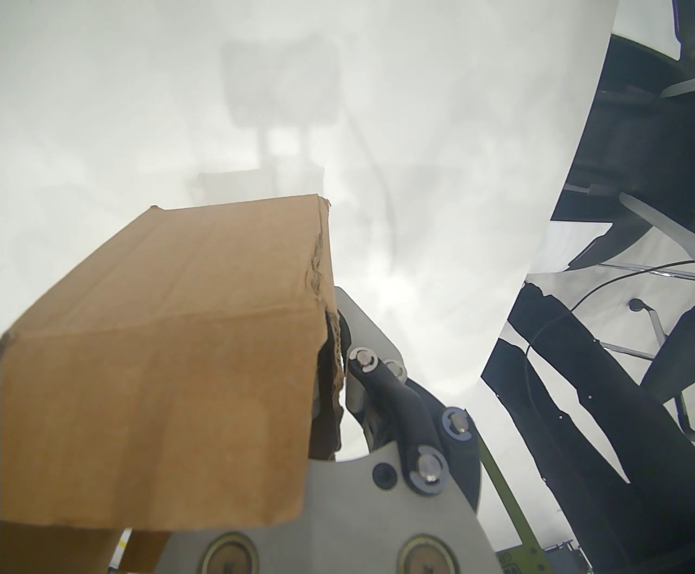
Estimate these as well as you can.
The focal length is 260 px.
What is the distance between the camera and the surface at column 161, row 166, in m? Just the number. 0.163
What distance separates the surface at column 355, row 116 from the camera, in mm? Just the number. 166
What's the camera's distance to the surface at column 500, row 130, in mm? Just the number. 184
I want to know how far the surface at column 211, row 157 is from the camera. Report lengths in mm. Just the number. 165
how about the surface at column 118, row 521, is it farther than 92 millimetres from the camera No
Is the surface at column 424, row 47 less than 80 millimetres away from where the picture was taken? No
